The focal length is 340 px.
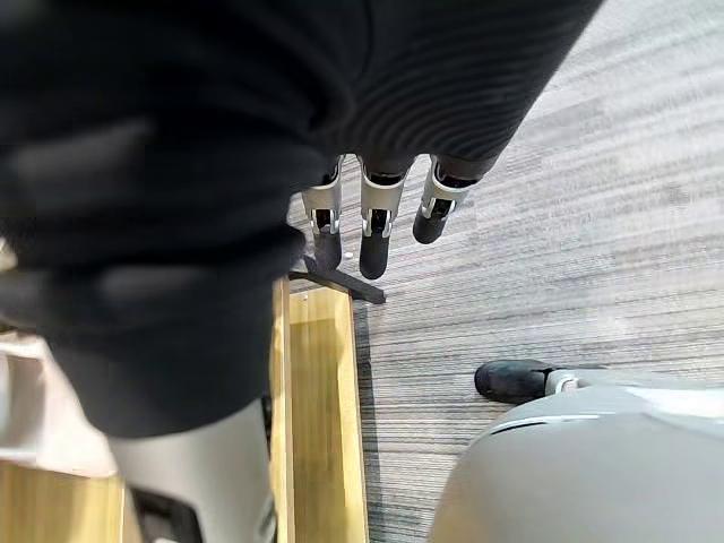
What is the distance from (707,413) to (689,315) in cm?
41.5

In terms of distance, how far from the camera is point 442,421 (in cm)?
54.3

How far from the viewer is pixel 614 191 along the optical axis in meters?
0.48

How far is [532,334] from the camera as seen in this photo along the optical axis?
0.50 metres

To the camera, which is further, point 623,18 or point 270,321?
point 623,18

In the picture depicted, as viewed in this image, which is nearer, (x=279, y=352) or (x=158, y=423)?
(x=158, y=423)

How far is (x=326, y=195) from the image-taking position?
0.12 meters

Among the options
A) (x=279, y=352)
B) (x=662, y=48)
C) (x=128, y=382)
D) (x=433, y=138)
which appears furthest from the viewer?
(x=662, y=48)

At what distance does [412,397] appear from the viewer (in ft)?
1.88

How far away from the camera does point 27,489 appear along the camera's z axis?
11.52 inches

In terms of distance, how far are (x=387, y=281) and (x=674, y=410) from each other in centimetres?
51.5

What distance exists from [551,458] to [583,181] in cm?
52.9

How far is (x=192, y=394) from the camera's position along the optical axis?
0.05 meters

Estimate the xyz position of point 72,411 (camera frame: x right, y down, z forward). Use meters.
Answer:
(-0.181, 0.081, 0.219)

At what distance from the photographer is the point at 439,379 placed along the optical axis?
0.56 meters

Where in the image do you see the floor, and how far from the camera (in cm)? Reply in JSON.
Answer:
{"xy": [566, 226], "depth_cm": 50.3}

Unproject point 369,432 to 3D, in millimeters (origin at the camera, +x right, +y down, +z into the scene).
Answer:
(28, 257, 599)
